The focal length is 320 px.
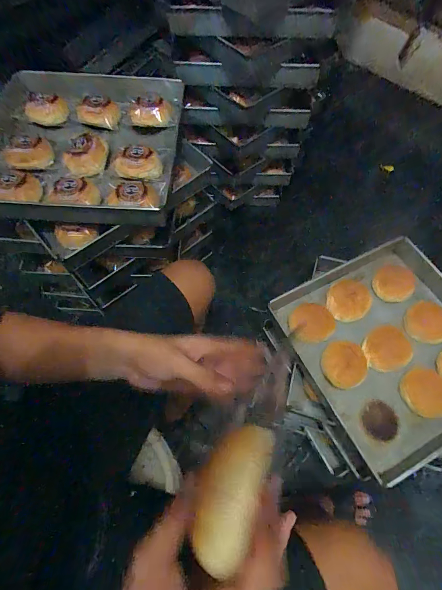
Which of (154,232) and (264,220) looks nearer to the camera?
(154,232)

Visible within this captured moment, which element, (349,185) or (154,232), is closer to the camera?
(154,232)

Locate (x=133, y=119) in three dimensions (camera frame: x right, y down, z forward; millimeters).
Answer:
(-211, -422, 773)

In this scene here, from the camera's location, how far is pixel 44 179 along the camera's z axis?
2.207 feet

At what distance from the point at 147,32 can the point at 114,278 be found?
2.156 ft

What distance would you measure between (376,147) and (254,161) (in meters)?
0.391

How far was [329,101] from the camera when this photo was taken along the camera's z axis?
3.075 feet

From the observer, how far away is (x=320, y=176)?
1.110 meters

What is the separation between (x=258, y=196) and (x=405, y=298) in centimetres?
65.9

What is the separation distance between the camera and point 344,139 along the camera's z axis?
1.015 meters

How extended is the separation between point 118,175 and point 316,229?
0.598 m

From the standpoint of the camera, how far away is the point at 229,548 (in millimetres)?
195

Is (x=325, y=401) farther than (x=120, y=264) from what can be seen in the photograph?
No

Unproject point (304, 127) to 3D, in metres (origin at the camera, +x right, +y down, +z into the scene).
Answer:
(0.258, -0.516, 0.988)

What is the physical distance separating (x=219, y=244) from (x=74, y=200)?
444mm

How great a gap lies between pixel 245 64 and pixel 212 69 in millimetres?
88

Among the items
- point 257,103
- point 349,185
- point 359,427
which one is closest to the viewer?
point 359,427

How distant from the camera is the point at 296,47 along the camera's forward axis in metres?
0.792

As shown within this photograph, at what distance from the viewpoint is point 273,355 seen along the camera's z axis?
0.758 meters

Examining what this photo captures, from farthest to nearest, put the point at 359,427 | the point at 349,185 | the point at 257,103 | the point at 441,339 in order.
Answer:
1. the point at 349,185
2. the point at 257,103
3. the point at 441,339
4. the point at 359,427

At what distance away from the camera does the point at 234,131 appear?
0.993 metres

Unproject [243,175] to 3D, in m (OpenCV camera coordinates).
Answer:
(0.079, -0.421, 1.133)

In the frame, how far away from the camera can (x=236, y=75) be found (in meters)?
0.831
